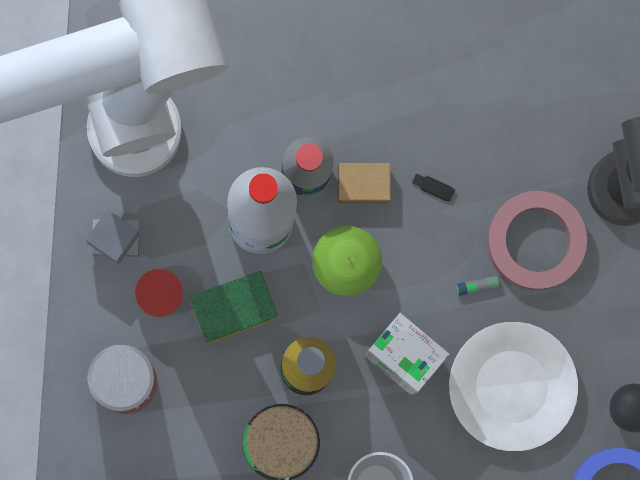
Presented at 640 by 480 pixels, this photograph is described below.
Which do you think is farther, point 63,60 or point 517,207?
point 517,207

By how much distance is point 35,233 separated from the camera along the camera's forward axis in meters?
3.475

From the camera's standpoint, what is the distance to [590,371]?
2.641 m

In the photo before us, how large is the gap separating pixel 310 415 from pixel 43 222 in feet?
3.207

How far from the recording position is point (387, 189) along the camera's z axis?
262.4cm

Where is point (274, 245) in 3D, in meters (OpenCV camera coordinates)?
(-0.052, 0.006, 2.582)

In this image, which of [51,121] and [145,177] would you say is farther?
[51,121]

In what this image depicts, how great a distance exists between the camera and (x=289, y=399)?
8.612ft

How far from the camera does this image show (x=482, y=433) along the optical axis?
8.571 feet

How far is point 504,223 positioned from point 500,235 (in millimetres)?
15

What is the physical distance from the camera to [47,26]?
351.2 cm

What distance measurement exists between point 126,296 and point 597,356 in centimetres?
55.7

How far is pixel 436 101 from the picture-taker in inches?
105.13

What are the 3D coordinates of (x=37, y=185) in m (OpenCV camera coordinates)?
(-0.437, -0.084, 3.483)

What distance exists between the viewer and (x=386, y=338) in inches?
99.92

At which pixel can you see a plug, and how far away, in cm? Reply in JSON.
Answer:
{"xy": [434, 187], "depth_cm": 265.1}

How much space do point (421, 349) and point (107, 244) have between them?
37.7 centimetres

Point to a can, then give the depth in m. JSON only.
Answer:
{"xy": [122, 379], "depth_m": 2.511}

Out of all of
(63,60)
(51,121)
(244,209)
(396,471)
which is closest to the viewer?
(63,60)
